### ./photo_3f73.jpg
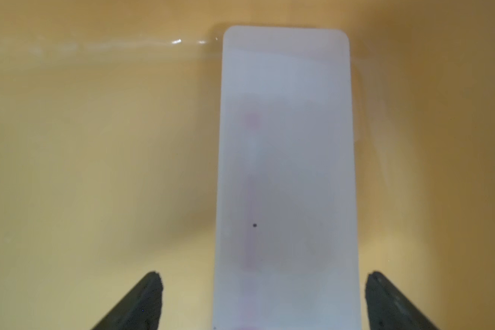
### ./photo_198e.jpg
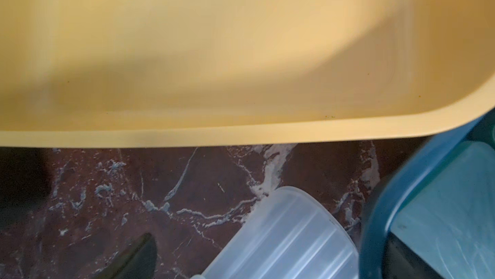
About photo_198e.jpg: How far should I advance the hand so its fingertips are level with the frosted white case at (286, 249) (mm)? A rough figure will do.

30

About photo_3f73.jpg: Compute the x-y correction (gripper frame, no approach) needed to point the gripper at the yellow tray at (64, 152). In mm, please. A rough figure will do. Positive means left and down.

114, -18

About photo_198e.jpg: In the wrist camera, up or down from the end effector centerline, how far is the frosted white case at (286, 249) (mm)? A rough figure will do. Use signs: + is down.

50

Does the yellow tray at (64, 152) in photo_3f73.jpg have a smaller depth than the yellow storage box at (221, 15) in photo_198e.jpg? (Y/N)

Y

